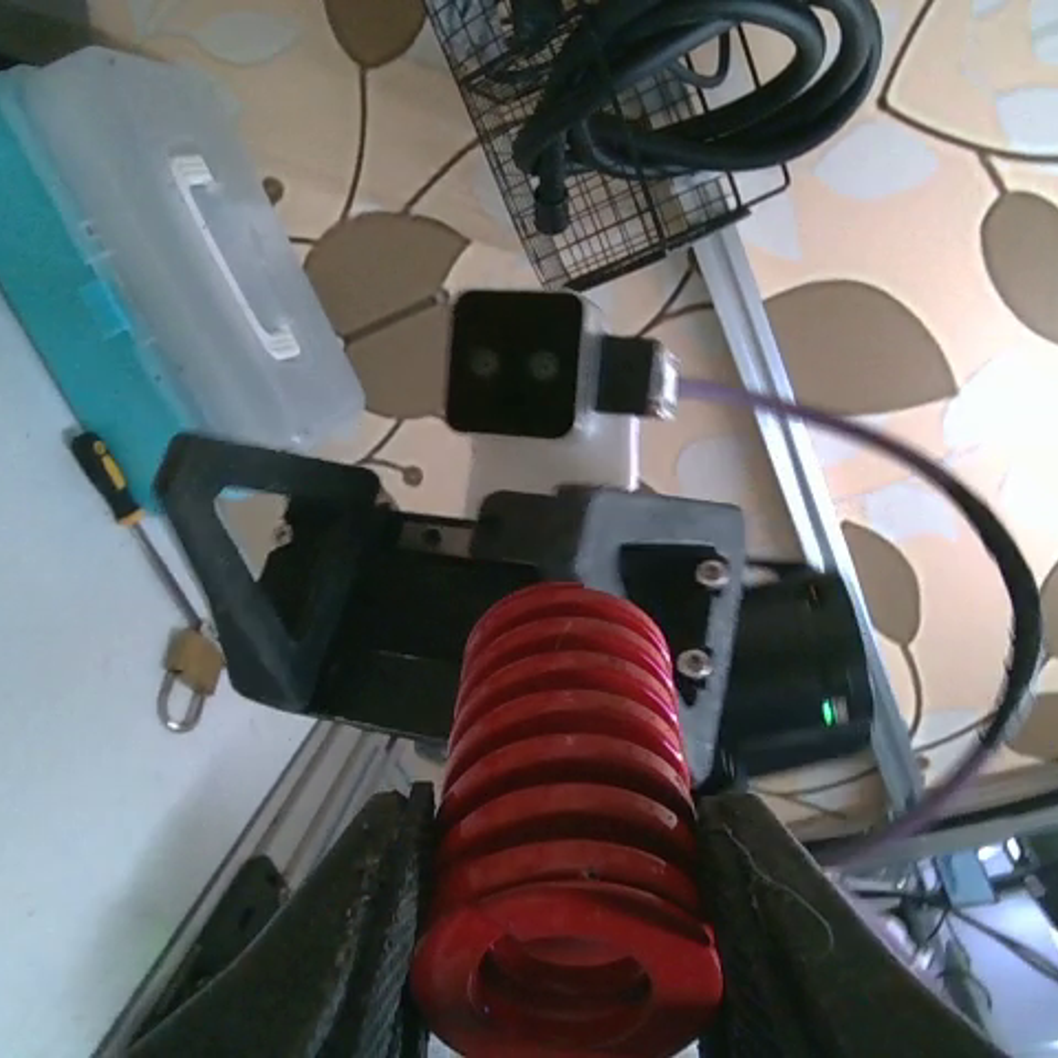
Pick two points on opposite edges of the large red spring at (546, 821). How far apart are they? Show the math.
Actual size ≈ 2.6 cm
Endpoints: (437, 821), (693, 821)
Apparent size = 693 - 437 = 256 px
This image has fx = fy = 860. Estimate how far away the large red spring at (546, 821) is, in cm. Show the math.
Depth = focal length * actual size / apparent size = 860 * 2.6 / 256 = 8.7 cm
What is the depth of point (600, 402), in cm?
18.6
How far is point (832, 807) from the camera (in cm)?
75.4
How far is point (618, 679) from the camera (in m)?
0.099
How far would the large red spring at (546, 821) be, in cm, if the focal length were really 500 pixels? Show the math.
Depth = focal length * actual size / apparent size = 500 * 2.6 / 256 = 5.1 cm
